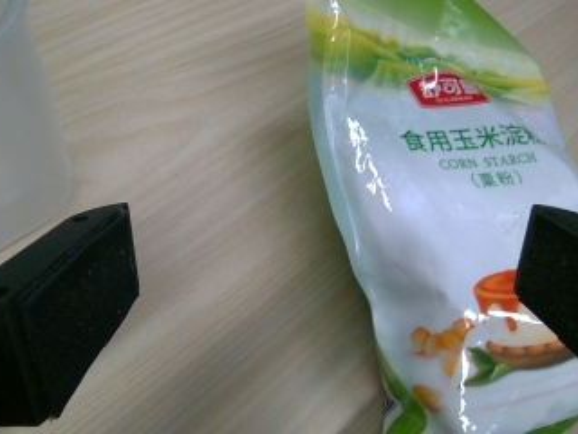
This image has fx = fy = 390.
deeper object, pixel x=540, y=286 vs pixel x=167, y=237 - Pixel x=167, y=237.
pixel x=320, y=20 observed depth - 15.2 cm.
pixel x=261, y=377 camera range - 15.1 cm.
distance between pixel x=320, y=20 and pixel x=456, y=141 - 7.3 cm.
